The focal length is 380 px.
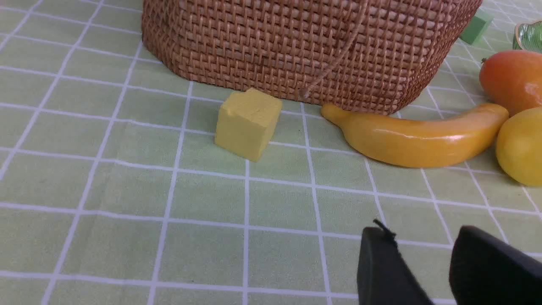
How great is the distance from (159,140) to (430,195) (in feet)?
0.70

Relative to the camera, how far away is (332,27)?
0.873 ft

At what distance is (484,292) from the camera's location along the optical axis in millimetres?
97

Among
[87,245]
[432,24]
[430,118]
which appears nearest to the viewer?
[87,245]

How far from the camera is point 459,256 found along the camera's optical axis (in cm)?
10.9

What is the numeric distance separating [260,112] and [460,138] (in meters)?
0.16

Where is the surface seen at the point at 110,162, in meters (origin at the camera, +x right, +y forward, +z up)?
(-0.102, 0.239, -0.003)

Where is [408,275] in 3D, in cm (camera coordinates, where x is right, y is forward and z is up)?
(3.2, 9.1, -2.8)

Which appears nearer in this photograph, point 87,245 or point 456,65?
point 87,245

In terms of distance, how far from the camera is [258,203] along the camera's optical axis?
0.817ft

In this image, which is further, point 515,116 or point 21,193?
point 515,116

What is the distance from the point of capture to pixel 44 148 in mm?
231

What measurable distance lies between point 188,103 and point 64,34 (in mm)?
120

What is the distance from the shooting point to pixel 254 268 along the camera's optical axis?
0.708ft

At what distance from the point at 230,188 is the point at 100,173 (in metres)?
0.08

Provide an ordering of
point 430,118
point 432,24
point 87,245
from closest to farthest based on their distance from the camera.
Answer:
point 87,245 → point 432,24 → point 430,118

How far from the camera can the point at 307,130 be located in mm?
318

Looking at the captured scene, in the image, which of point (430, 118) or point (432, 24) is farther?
point (430, 118)

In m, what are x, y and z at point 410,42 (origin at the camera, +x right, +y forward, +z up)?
(0.097, 0.274, 0.082)

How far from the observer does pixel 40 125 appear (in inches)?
9.54

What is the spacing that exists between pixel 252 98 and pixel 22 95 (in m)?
0.15

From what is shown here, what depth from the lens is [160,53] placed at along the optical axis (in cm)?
31.5

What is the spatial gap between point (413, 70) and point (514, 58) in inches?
6.34
